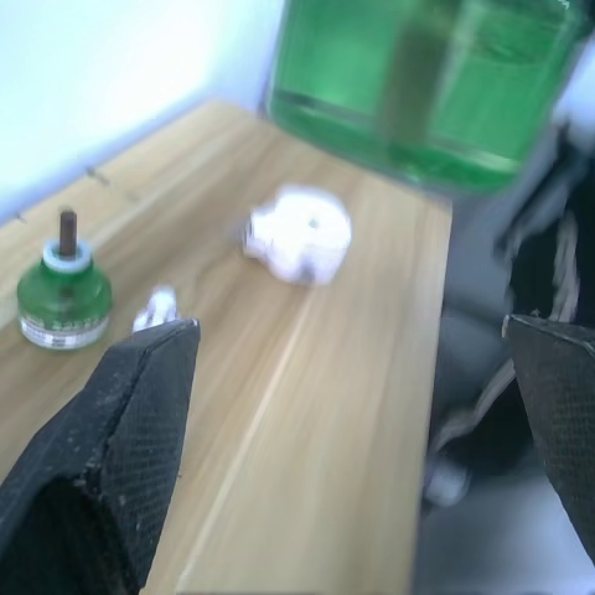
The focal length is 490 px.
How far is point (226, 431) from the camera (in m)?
0.265
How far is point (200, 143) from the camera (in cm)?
45.1
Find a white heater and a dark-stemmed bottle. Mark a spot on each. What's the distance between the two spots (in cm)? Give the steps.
White heater: at (300, 232), depth ≈ 33.8 cm
Dark-stemmed bottle: at (63, 299), depth ≈ 23.3 cm
Offset across the image ≈ 12.0 cm
Depth offset = 33.8 - 23.3 = 10.5 cm
Total distance = √(offset across the image² + depth offset²) = √(12.0² + 10.5²) = 15.9 cm
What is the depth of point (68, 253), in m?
0.232
